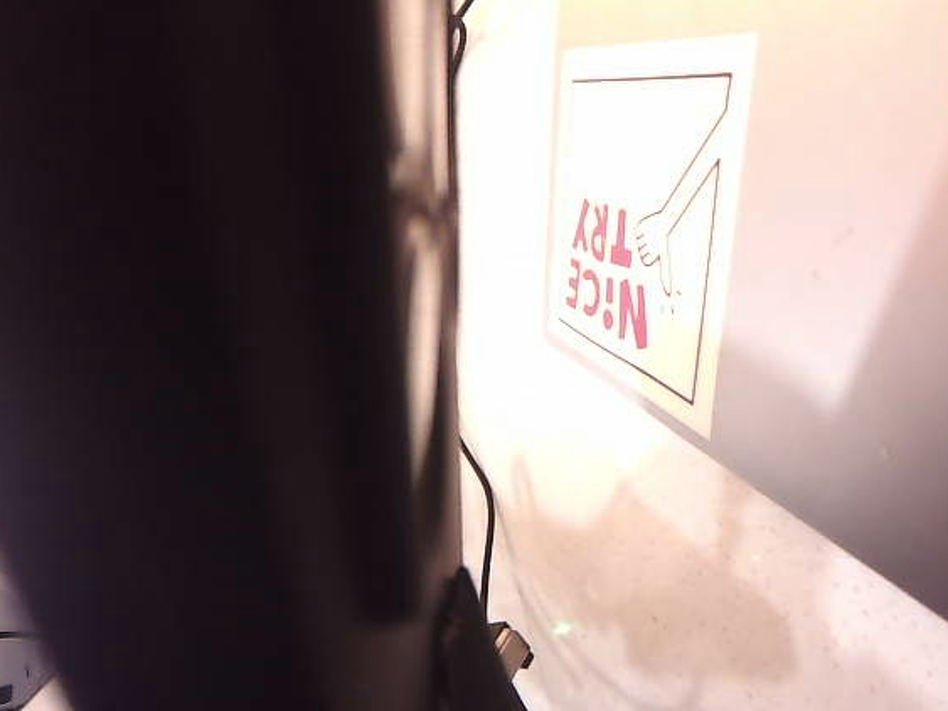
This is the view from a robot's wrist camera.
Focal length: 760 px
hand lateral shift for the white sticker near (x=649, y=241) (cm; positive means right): 4.8
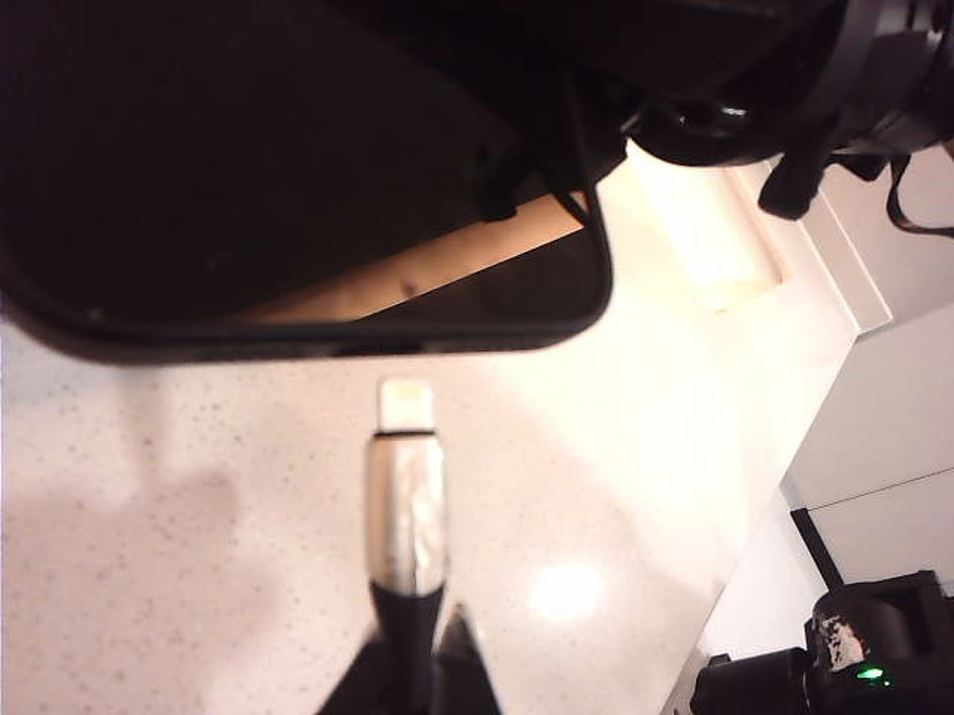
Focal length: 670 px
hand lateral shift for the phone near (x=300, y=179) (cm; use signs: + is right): -1.4
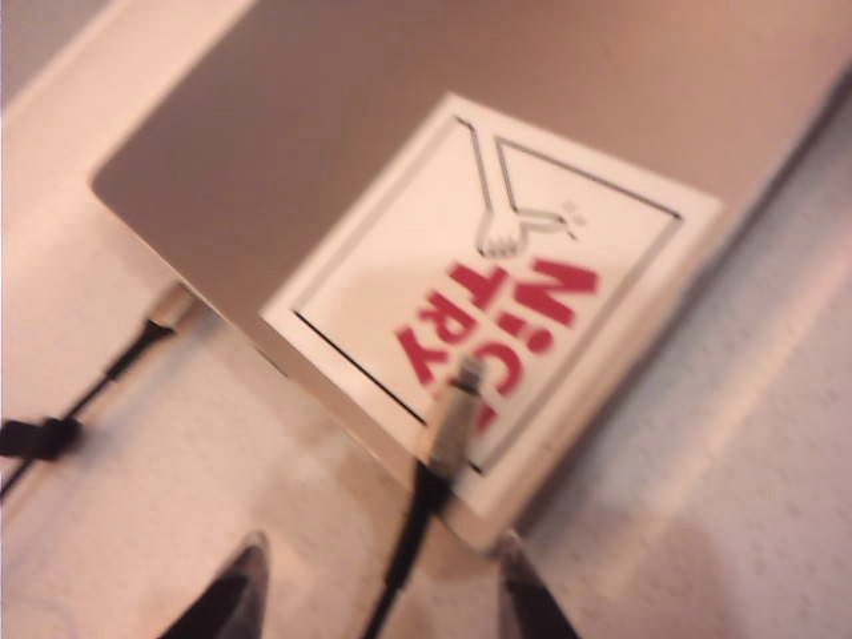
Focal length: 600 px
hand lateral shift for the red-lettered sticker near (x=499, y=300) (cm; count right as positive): 2.4
